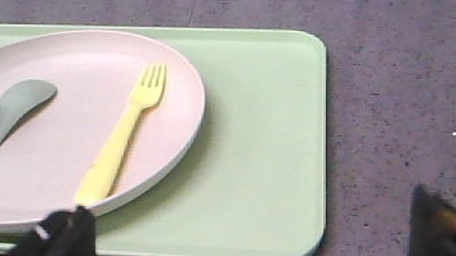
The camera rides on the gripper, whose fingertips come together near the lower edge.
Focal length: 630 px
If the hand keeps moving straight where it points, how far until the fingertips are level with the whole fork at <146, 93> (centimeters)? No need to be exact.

39

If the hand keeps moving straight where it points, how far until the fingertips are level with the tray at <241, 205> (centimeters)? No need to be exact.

27

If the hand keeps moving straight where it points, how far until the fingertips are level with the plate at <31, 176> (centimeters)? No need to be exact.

30

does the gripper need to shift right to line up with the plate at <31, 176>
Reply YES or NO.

NO

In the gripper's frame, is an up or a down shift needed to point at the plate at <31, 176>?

down

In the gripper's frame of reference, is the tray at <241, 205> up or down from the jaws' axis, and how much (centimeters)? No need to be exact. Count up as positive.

-16

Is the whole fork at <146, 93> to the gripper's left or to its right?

left

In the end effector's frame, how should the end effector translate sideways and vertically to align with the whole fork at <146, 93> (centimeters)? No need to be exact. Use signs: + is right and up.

[-8, -13]

